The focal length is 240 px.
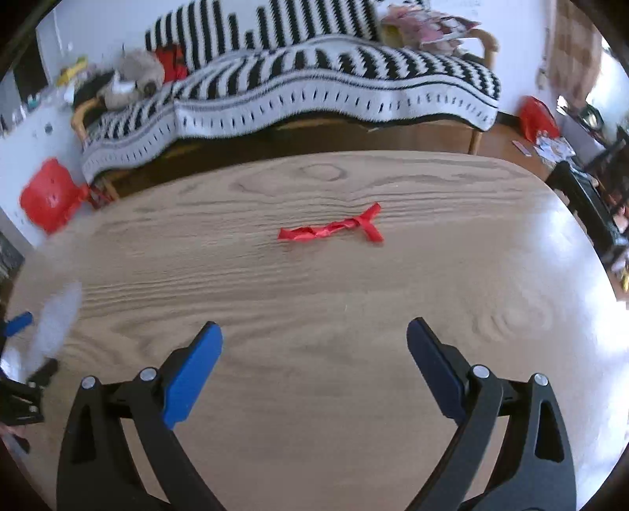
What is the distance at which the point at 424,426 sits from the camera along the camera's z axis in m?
0.10

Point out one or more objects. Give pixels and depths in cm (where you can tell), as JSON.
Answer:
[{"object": "striped sofa", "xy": [314, 90], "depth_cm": 54.7}, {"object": "red wrapper", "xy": [330, 230], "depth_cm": 18.3}, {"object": "wooden table", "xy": [314, 393], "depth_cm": 12.4}, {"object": "red stool", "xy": [49, 196]}]

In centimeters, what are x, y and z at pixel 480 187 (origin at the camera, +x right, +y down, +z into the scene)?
(17.4, -7.4, 20.4)

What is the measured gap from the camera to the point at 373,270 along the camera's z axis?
0.543 ft

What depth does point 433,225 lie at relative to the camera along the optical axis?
182 millimetres

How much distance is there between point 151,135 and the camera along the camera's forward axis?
1.914 feet

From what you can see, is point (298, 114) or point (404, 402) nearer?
point (404, 402)

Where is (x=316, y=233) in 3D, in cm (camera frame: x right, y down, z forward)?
(0.1, -1.8, 17.9)

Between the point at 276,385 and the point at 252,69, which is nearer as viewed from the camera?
the point at 276,385

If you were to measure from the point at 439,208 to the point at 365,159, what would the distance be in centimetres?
9.6

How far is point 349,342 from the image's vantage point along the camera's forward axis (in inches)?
5.48

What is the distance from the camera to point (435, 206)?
0.19 meters

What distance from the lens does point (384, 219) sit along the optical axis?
18.9cm

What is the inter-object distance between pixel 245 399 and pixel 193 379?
0.196 ft

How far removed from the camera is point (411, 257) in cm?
16.8

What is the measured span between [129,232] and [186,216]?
0.09m

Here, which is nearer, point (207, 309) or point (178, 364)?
point (178, 364)

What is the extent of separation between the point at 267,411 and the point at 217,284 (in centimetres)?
9.9
